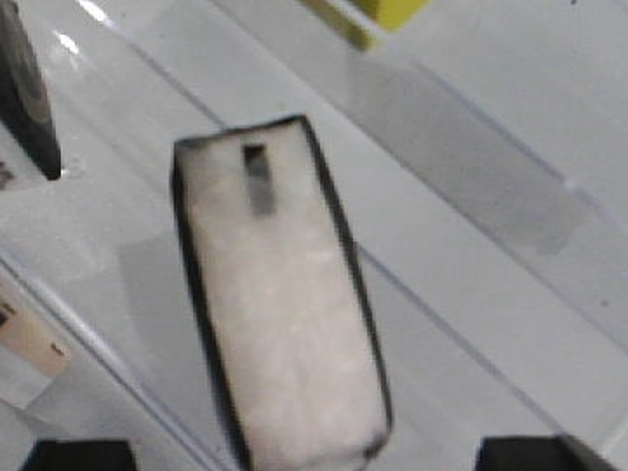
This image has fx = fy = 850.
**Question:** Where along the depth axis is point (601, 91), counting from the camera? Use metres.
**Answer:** about 0.316 metres

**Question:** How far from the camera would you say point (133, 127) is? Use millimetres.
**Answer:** about 300 millimetres

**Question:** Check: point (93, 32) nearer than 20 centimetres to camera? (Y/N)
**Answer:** N

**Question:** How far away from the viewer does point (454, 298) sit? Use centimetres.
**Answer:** about 28.6 centimetres

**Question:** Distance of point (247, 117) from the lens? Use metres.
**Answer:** about 0.304 metres

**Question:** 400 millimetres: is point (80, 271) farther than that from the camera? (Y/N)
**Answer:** N

